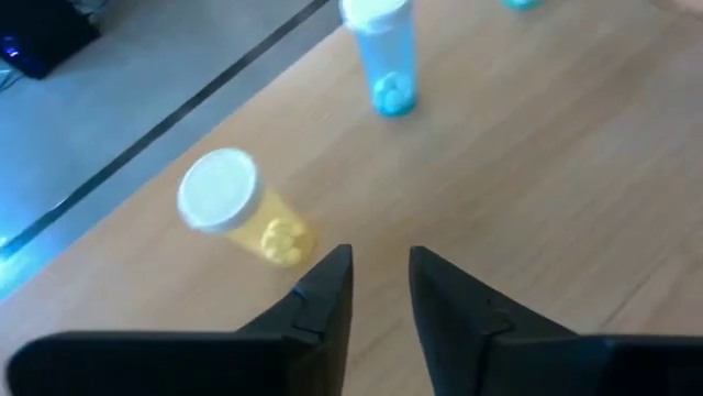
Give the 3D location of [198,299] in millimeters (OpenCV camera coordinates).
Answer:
(-74, 47, 170)

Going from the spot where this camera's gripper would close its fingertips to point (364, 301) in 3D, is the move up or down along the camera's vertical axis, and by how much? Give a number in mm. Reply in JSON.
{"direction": "down", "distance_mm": 25}

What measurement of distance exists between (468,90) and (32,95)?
8.944 ft

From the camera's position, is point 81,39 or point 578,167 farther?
point 81,39

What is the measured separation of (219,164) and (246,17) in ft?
6.688

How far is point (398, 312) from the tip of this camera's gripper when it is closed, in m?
0.050

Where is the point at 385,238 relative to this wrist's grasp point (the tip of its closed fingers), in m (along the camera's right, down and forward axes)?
(0.004, -0.002, 0.053)

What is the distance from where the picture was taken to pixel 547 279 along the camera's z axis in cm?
14.0

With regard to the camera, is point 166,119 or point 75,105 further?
point 75,105

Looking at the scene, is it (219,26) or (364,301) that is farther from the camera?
(219,26)

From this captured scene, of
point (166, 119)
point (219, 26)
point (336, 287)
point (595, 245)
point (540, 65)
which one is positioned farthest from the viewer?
point (219, 26)

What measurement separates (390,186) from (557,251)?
76 mm

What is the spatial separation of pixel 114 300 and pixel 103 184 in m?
1.783

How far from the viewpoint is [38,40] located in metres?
1.953

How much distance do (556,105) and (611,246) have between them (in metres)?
0.068

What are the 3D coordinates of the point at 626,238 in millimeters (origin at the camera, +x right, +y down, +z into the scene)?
(105, 14, 136)

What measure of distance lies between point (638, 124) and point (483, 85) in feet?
0.222

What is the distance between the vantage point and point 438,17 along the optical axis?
20.1 centimetres

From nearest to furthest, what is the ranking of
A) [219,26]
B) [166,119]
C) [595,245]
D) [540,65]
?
[595,245]
[540,65]
[166,119]
[219,26]

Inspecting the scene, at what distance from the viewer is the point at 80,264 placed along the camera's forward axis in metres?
0.186

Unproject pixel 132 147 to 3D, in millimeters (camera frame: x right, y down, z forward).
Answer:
(-1045, -250, 1666)

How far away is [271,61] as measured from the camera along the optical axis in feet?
5.462

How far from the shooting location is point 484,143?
0.542 ft

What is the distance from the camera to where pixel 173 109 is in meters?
1.703

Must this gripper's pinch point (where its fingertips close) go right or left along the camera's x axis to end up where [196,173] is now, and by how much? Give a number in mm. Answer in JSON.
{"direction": "left", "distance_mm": 62}

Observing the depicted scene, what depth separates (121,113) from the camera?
1.782m

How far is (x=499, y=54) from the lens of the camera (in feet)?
0.596
